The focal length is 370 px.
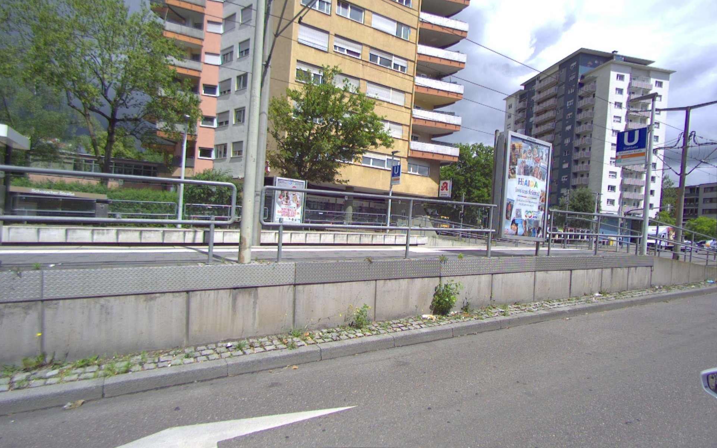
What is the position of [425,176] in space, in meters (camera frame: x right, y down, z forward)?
(6.17, -4.17, 33.82)

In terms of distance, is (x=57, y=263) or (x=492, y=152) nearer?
(x=57, y=263)

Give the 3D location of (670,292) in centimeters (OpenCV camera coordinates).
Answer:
(751, 158, 881)

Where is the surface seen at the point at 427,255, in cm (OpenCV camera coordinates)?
(109, 48, 577)

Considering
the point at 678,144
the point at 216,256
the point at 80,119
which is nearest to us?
the point at 216,256

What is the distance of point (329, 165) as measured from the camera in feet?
78.4

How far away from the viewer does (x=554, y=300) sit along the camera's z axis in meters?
7.00

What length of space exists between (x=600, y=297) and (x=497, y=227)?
2882 mm

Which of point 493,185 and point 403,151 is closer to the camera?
point 493,185

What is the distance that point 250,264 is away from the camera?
4268 mm

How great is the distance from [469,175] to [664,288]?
33.1m

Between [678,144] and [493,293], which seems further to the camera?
[678,144]

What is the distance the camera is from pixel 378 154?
31485 millimetres

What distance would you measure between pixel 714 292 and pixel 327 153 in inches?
772

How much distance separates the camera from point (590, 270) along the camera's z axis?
806 centimetres

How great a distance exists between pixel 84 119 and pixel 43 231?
19.3 m

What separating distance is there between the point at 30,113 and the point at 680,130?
45939mm

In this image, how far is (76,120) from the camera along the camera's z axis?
99.1 ft

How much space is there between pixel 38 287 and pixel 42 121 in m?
32.0

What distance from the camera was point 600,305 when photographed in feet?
23.6

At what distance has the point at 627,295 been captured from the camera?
312 inches

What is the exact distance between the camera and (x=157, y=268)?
3778 millimetres

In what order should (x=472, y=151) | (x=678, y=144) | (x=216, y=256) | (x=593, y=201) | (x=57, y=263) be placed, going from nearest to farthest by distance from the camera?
(x=57, y=263)
(x=216, y=256)
(x=678, y=144)
(x=472, y=151)
(x=593, y=201)
